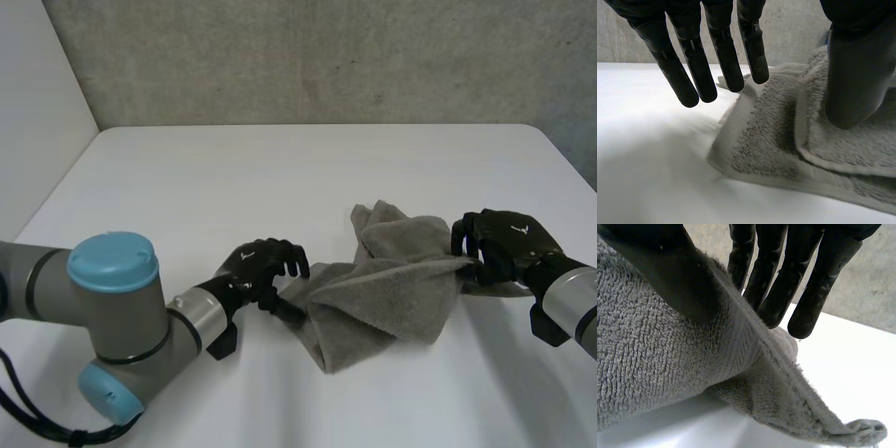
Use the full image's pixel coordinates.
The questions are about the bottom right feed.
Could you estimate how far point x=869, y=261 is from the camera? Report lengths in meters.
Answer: 0.554 meters.
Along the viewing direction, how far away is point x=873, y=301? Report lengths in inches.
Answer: 22.8 inches.
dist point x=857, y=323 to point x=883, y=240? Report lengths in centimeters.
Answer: 24.6 centimeters.
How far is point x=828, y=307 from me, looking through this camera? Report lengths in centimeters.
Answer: 64.6 centimeters.
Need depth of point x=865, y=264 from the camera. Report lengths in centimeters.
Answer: 56.0 centimeters.
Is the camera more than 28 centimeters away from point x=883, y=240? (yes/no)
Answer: Yes.
